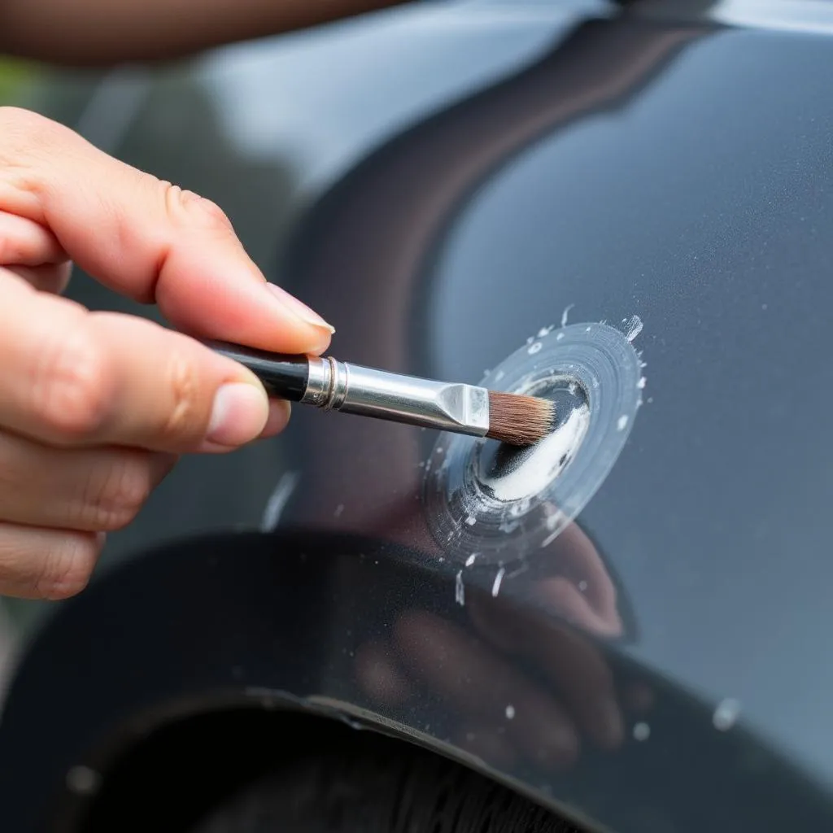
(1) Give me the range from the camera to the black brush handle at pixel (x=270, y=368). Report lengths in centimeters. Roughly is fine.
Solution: 27 cm.
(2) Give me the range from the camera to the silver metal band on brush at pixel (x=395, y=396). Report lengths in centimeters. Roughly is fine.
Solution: 27 cm.
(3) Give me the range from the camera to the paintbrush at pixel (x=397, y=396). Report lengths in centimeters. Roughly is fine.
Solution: 27 cm.
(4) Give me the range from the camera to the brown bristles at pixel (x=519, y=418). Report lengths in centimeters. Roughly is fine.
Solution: 26 cm.
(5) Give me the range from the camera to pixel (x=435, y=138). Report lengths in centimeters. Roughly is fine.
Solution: 33 cm.
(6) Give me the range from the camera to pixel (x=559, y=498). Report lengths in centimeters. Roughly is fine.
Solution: 24 cm.
